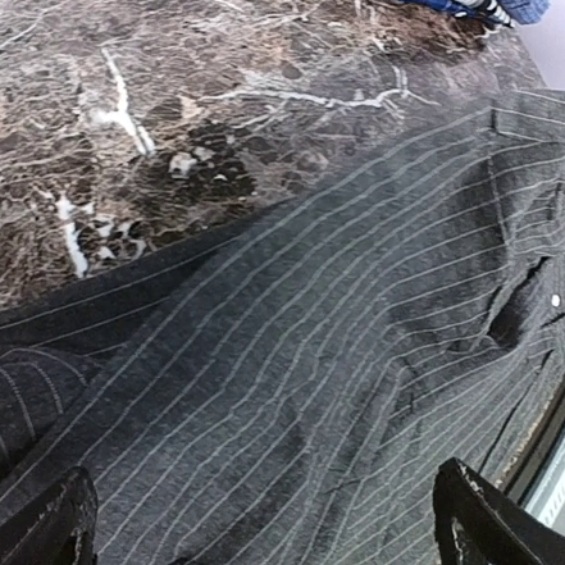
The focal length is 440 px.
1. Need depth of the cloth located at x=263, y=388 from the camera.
18.6 cm
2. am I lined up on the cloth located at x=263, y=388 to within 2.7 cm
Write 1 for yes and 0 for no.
0
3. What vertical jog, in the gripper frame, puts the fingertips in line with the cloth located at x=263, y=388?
4.0 cm down
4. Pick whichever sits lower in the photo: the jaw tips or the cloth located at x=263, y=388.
the jaw tips
